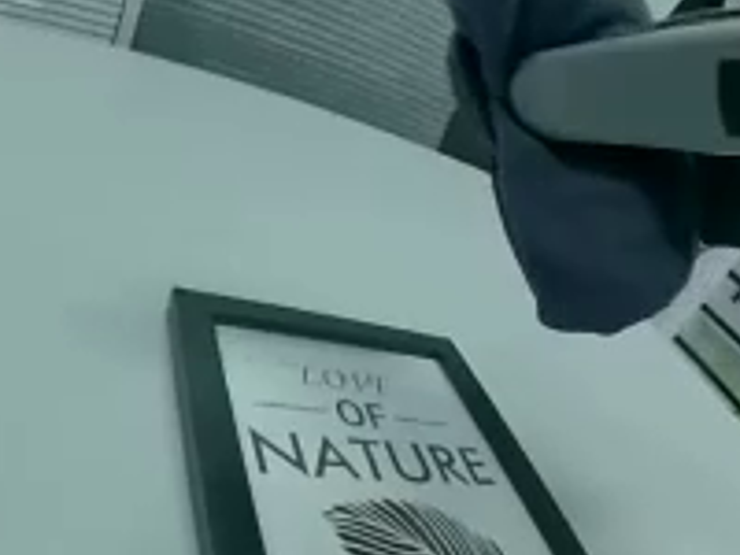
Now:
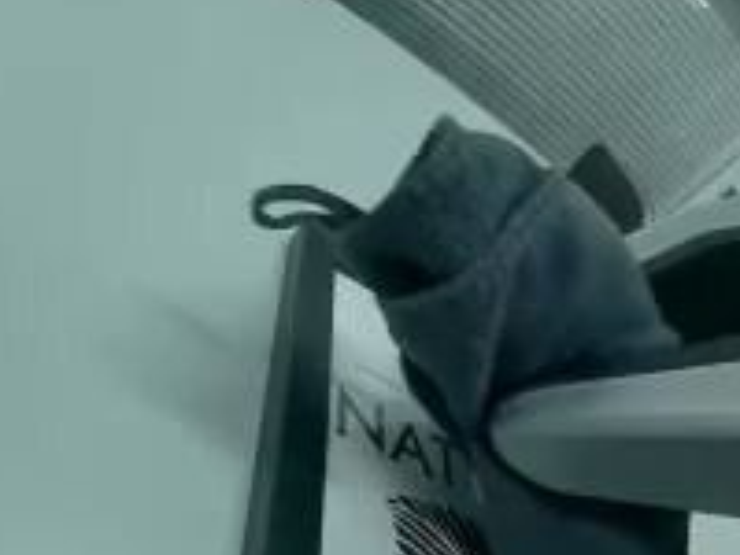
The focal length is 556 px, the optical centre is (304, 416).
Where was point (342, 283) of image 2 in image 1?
[225, 334]
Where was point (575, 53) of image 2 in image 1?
[412, 30]
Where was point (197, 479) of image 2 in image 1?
[141, 547]
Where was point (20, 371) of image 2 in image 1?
out of view
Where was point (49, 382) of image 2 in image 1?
out of view
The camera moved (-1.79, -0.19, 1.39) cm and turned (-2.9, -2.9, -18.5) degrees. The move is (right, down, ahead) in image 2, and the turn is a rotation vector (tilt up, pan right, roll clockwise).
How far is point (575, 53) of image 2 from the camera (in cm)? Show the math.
Match in image 1: (412, 30)
Lens distortion: too large to triangulate
Depth by eye ≈ 100.4 cm
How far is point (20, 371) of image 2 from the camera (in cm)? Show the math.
Match in image 1: out of view, so can't triangulate
Depth by eye ≈ 12.0 cm
